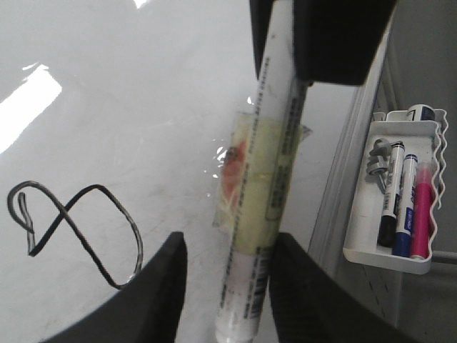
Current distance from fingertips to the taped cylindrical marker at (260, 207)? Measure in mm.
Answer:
28 millimetres
